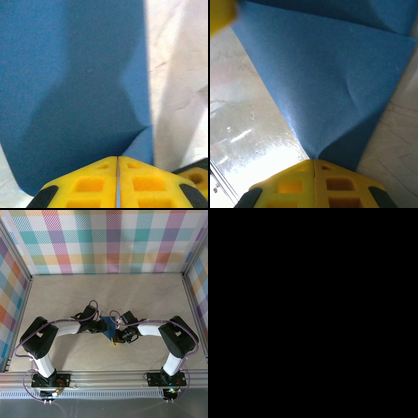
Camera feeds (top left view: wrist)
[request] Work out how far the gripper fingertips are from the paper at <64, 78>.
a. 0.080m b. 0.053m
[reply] b. 0.053m
